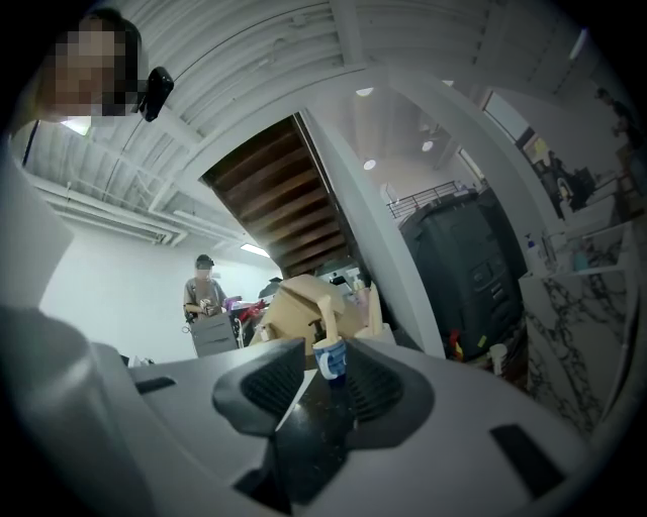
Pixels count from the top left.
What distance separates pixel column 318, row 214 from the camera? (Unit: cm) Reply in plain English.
That's 203.2 centimeters.
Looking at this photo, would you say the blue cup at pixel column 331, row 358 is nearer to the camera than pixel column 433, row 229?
Yes
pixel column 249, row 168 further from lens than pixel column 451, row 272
Yes
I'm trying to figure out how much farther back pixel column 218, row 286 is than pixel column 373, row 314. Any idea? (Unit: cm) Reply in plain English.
About 132.6 centimeters further away.
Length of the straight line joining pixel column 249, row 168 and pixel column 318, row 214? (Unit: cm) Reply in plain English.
About 104.8 centimeters.
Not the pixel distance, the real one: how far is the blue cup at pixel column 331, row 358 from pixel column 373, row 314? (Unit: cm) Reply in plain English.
It comes to 14.3 centimeters.
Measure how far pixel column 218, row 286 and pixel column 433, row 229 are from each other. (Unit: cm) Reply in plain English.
Close to 221.2 centimeters.
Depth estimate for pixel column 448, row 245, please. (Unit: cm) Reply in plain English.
I'd say 70.1 centimeters.
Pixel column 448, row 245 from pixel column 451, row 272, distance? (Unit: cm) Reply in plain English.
I get 14.4 centimeters.
